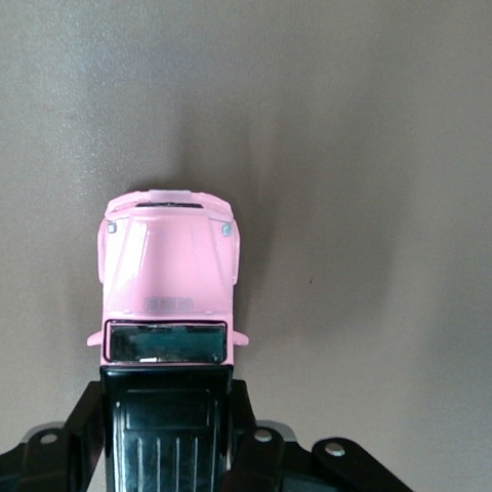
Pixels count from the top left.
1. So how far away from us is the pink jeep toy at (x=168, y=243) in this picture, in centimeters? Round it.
I'd estimate 13 centimeters.
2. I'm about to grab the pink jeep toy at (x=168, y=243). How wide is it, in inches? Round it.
roughly 2 inches
